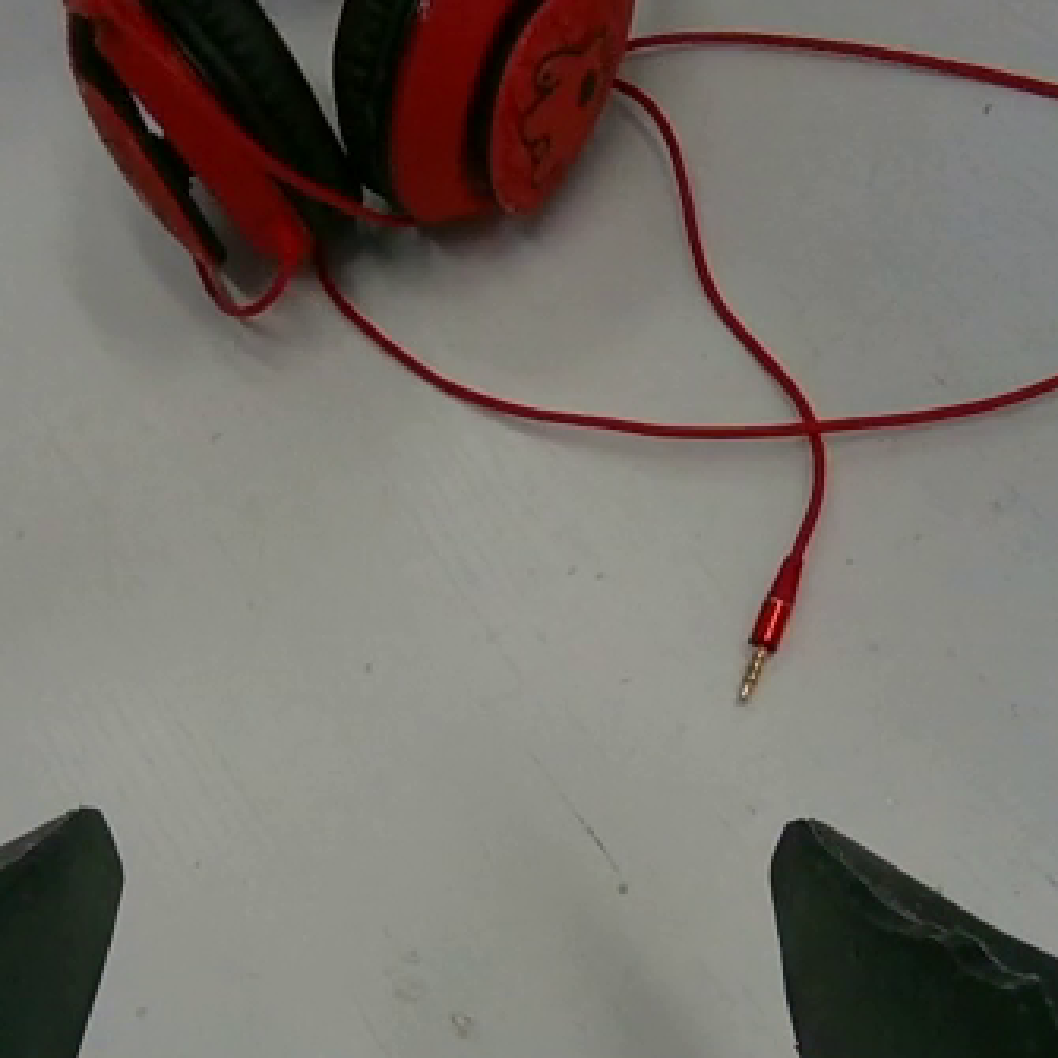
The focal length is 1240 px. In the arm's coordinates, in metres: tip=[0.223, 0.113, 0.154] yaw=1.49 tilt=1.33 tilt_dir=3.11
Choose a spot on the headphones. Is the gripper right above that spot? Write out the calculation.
Headphones: at (481, 45)
Where the gripper would land: (596, 1052)
Gap right in the picture ≈ -0.012 m
Gap up in the picture ≈ 0.236 m
Picture right, in the arm's axes = (cos(yaw), sin(yaw)) = (cos(1.49), sin(1.49)) = (0.081, 0.997)
Picture up, in the arm's axes = (-sin(yaw), cos(yaw)) = (-0.997, 0.081)
Move = gap right × picture right + gap up × picture up = -0.012 × (0.081, 0.997) + 0.236 × (-0.997, 0.081) = (-0.236, 0.007) m
Goal = tip + move = (0.223, 0.113) + (-0.236, 0.007) = (-0.013, 0.120) m
Distance to move = √((-0.236)² + 0.007²) = 0.236 m
Lined up (within 0.02 m)? 0.236 ≥ 0.02, so no
